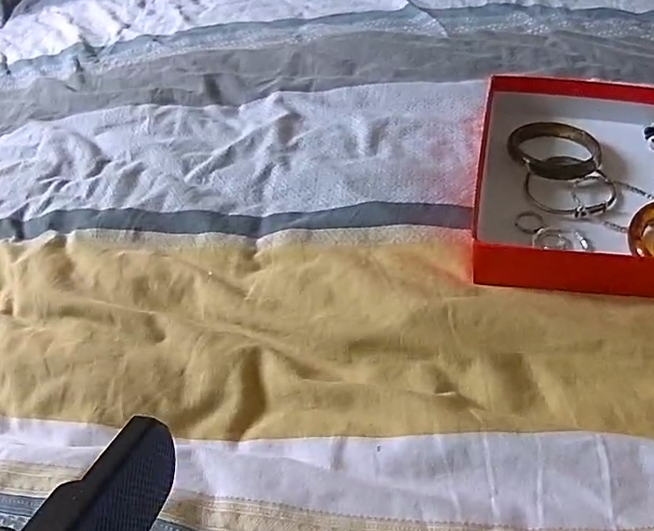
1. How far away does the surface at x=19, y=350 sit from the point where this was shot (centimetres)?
35.8 centimetres.
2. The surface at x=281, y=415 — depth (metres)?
0.305 metres.
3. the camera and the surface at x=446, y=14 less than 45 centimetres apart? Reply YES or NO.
NO.
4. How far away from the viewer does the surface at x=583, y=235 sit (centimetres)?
36.6 centimetres.
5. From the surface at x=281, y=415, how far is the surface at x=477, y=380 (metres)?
0.108 metres.
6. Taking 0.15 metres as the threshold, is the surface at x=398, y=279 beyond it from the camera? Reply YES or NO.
YES.
